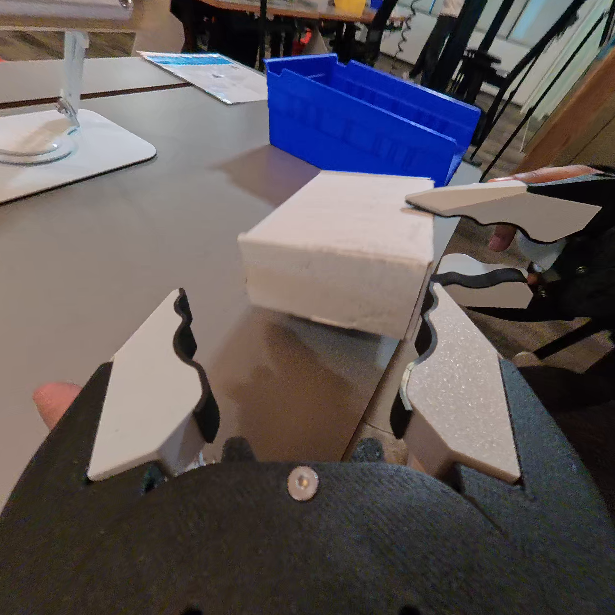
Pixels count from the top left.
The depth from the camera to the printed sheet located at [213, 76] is five hundred eighty-one millimetres.
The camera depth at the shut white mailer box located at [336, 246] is one hundred thirty-five millimetres.
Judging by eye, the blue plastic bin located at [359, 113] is three hundred twenty-nine millimetres from the camera.
